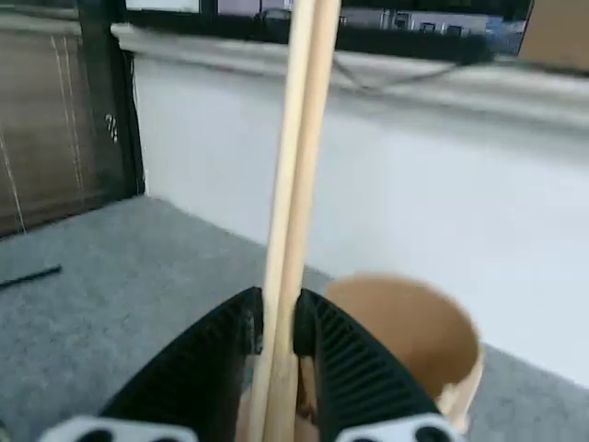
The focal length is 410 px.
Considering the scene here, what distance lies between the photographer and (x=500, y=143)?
1.190 feet

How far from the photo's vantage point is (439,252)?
0.431 meters

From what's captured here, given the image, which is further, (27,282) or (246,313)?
(27,282)

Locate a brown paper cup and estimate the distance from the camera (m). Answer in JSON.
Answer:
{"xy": [409, 326], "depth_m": 0.214}

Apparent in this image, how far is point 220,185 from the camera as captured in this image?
0.599 m

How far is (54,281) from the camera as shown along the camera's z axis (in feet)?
1.457

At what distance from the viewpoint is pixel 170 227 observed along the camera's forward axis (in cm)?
57.7

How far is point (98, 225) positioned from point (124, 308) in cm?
19.6

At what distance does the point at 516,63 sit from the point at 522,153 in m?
0.074

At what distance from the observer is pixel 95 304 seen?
419 millimetres

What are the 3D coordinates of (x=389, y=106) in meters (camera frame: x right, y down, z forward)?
(0.083, -0.114, 0.411)

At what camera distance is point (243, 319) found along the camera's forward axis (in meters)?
0.109

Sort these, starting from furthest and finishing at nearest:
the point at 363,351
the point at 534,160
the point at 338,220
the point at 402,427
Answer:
the point at 338,220 > the point at 534,160 > the point at 363,351 > the point at 402,427

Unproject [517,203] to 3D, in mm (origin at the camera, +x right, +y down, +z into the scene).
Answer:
(188, -16, 370)

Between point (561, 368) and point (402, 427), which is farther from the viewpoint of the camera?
point (561, 368)

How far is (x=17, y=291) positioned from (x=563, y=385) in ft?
1.781

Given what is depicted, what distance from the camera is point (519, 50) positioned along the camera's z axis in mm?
336

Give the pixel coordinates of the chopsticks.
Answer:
(299, 166)

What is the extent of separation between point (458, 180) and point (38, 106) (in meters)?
0.569
